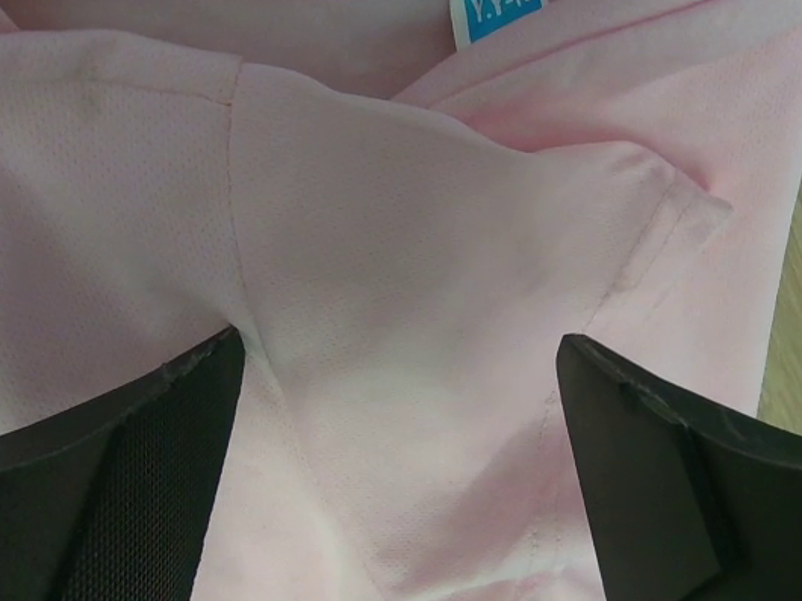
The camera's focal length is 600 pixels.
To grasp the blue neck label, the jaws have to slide right.
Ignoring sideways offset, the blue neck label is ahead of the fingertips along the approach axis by 4.6 cm.
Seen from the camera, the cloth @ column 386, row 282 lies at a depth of 14.8 cm.
